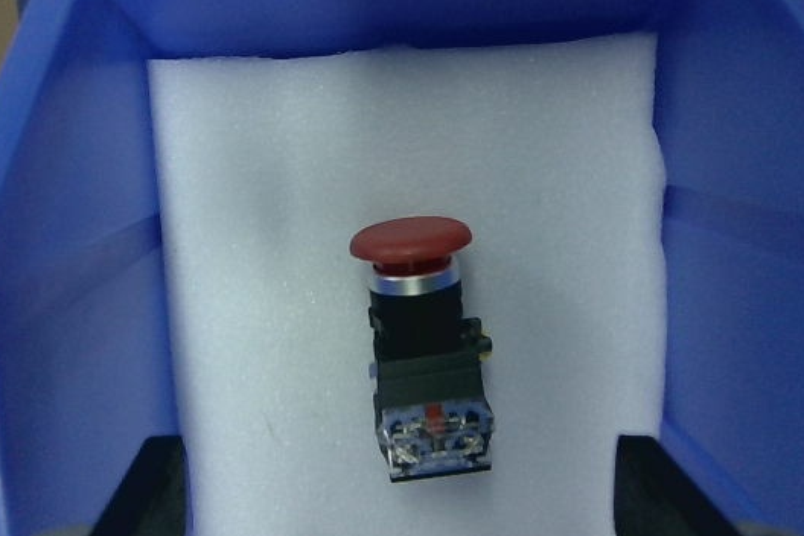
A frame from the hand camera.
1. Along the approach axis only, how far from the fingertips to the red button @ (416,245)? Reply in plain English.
For the fingertips to be even with the red button @ (416,245), the arm must advance 53 millimeters.
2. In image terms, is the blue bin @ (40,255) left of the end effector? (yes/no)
yes
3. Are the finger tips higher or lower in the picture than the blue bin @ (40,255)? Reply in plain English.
The finger tips are lower in the picture.
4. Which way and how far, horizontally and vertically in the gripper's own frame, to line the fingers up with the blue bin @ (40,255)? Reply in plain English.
In the gripper frame, pointing the fingers straight at the blue bin @ (40,255) calls for a shift of 84 millimeters left and 43 millimeters up.
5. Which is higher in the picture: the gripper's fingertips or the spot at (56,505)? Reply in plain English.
The gripper's fingertips are higher in the picture.
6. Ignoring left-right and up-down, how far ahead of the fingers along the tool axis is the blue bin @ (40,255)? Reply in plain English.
In the pointing direction, the distance still to close between the jaws and the blue bin @ (40,255) is 7 millimeters.
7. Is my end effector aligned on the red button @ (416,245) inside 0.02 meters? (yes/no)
no
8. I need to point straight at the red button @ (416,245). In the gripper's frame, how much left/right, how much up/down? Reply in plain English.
Aligning the claw with the red button @ (416,245) in gripper coordinates takes 6 millimeters right and 37 millimeters up.
